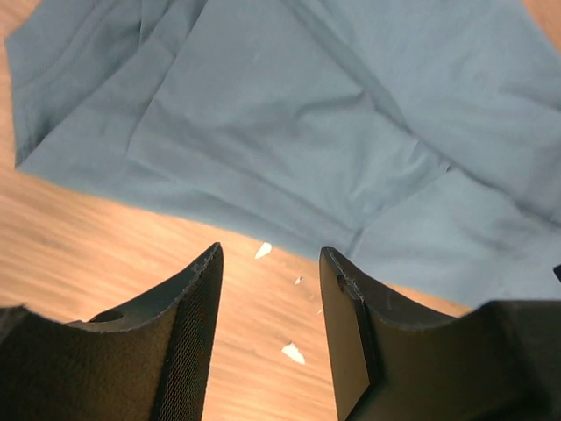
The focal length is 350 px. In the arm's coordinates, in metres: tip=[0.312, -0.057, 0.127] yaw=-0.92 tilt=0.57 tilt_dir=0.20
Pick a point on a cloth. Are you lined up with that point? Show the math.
Cloth: pixel (382, 131)
Spot straight below the gripper: (234, 185)
Offset right in the picture ~ 0.112 m
Offset up in the picture ~ 0.035 m
Picture right, in the arm's axes = (cos(yaw), sin(yaw)) = (cos(-0.92), sin(-0.92)) = (0.606, -0.796)
Picture up, in the arm's axes = (-sin(yaw), cos(yaw)) = (0.796, 0.606)
Move = offset right * picture right + offset up * picture up = 0.112 * (0.606, -0.796) + 0.035 * (0.796, 0.606) = (0.096, -0.068) m
Goal = tip + move = (0.312, -0.057) + (0.096, -0.068) = (0.408, -0.125) m
Length of the move = sqrt(0.096**2 + (-0.068)**2) = 0.118 m
Lined up (within 0.02 m)? 0.118 >= 0.02, so no
